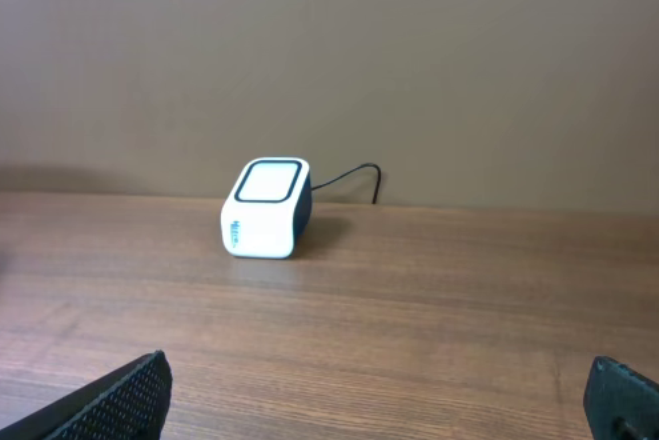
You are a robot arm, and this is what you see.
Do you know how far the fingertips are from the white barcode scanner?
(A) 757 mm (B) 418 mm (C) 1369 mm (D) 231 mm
(B) 418 mm
